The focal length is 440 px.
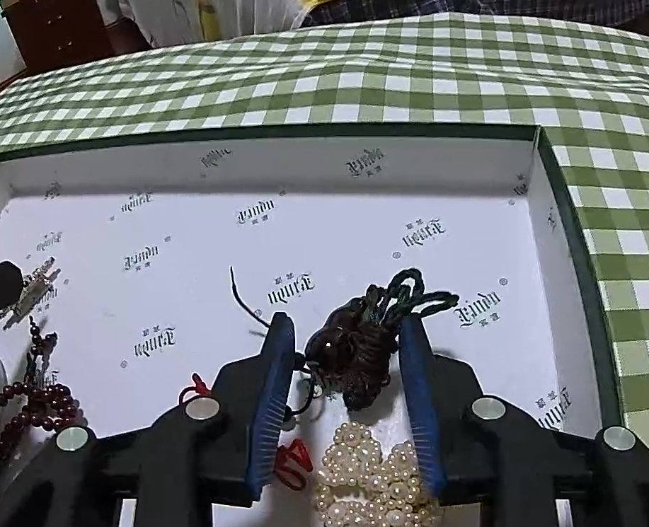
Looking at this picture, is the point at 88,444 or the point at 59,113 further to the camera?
the point at 59,113

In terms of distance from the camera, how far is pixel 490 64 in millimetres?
302

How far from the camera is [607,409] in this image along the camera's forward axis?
0.310ft

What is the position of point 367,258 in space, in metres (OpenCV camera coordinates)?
(0.017, -0.002, 0.177)

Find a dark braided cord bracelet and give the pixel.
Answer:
[354, 350]

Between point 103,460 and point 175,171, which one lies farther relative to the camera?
point 175,171

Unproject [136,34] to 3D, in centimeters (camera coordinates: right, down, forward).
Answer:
(-96.0, -111.5, 182.1)

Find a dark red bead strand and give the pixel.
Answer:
(15, 421)

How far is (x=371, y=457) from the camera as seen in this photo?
11.8 centimetres

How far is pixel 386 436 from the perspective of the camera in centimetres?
13.1

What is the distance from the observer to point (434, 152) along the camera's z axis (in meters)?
0.180

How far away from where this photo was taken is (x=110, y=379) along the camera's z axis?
0.156m

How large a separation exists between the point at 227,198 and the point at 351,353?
0.365 ft

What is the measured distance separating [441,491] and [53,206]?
26.1 cm

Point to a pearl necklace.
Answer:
[383,499]

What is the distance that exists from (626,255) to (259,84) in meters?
0.241

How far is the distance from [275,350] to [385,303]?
0.151ft

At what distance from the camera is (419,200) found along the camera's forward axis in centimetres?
19.1

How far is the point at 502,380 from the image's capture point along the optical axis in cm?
13.6
